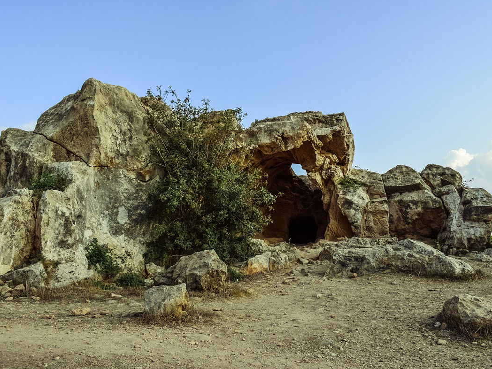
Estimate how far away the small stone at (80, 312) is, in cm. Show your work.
Edge pixels: (70, 313), (90, 310)
Real size ≈ 32.1 cm
Apparent size = √((90 − 70)² + (313 − 310)²) = 20 px
Focal length ≈ 420 px
Distance from the camera = focal length × real size / apparent size = 420 × 32.1 / 20 = 674.1 cm
